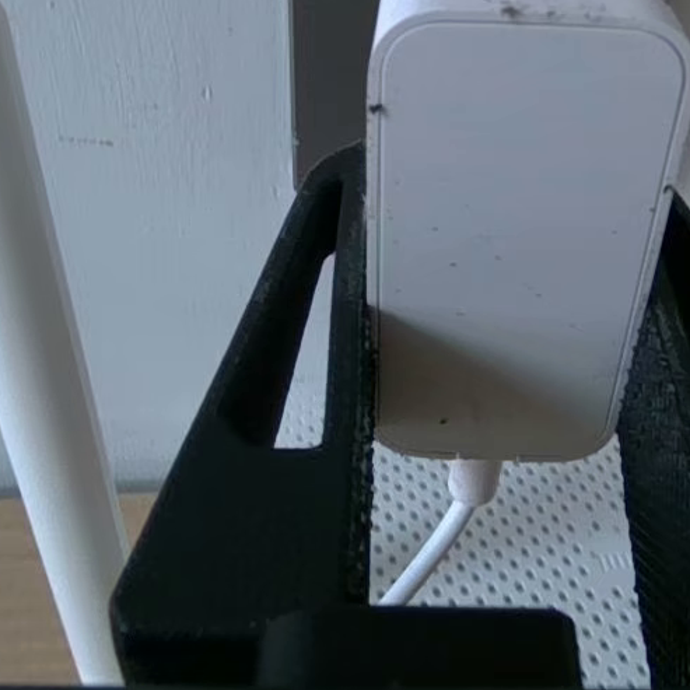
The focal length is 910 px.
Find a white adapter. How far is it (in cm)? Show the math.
Location: (532, 66)
Endpoints: (369, 157), (674, 176)
Size in the image = √((674 - 369)² + (176 - 157)²) = 306 px
Physical size ≈ 3.0 cm
Distance = focal length · physical size / size in the image = 910 · 3.0 / 306 = 8.9 cm
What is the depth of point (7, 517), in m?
0.273
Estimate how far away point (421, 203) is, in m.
0.092
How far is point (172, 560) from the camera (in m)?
0.070
